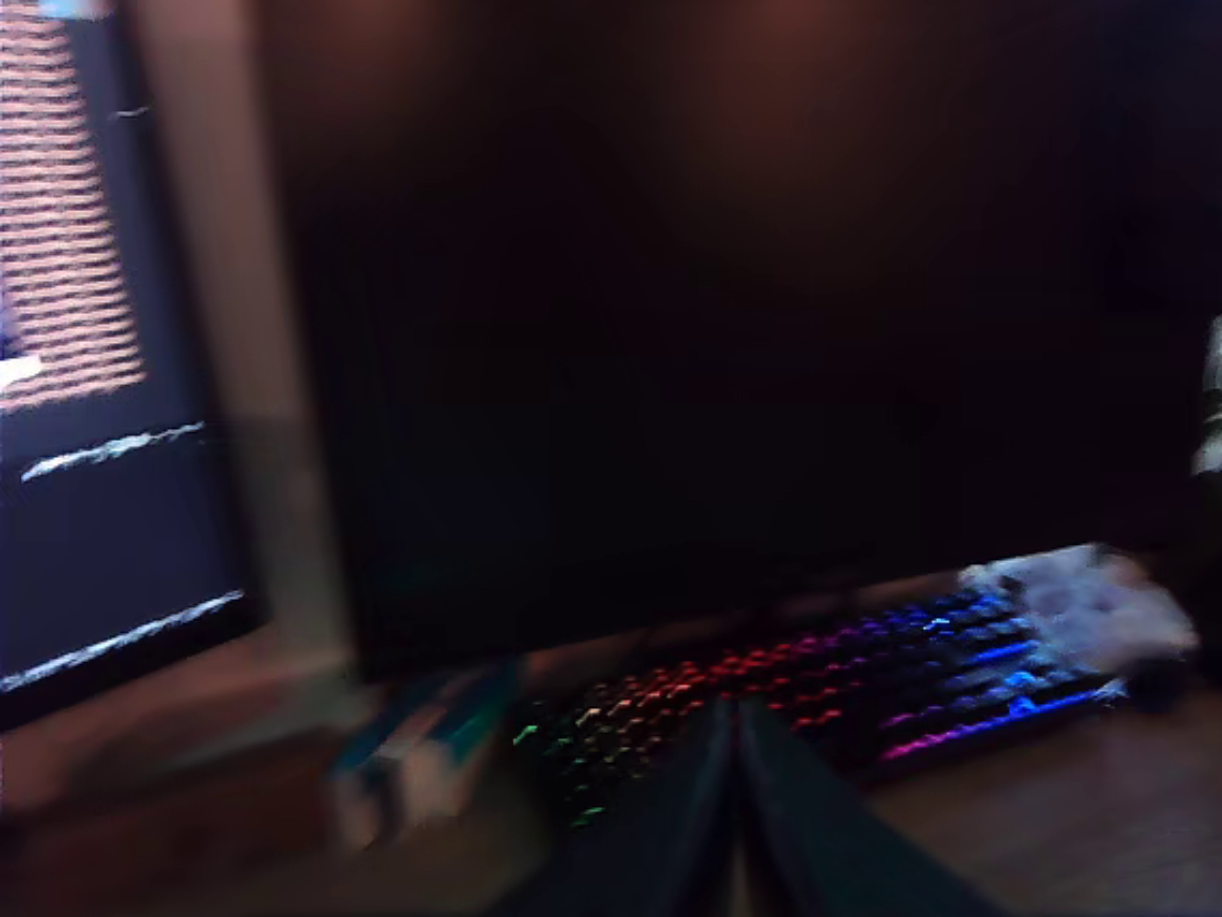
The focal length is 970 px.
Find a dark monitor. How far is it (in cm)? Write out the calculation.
Location: (121, 548)
Edge pixels: (128, 59), (128, 677)
Size in the image = 677 - 59 = 618 px
Physical size: about 26.8 cm
Depth = focal length * physical size / size in the image = 970 * 26.8 / 618 = 42.1 cm
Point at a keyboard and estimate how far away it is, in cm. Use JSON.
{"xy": [898, 688], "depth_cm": 59.8}
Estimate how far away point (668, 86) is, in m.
0.431
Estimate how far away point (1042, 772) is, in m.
0.584
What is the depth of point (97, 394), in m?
0.414
